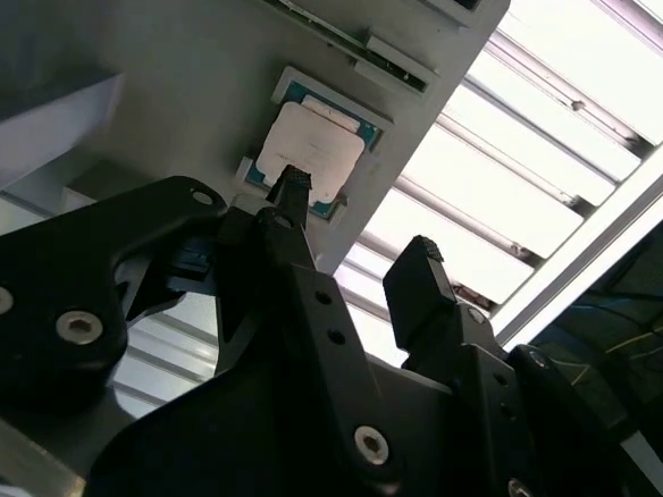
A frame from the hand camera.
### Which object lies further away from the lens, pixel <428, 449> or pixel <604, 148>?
Pixel <604, 148>.

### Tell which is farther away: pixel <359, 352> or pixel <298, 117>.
Pixel <298, 117>.

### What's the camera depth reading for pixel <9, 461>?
56 mm.

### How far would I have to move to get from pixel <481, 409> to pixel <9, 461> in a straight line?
74 mm.

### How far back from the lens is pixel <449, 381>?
100 mm.

